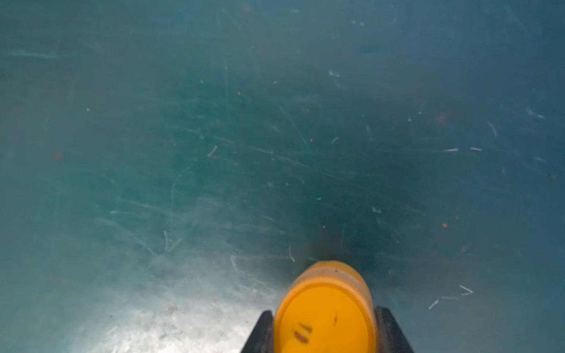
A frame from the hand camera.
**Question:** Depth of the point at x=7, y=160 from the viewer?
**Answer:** 136 mm

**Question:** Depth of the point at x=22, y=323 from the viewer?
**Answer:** 137 mm

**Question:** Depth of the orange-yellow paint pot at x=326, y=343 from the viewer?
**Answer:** 78 mm

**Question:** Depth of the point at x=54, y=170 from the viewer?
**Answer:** 134 mm

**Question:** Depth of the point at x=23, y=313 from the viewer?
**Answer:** 137 mm

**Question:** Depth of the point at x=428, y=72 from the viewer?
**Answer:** 114 mm

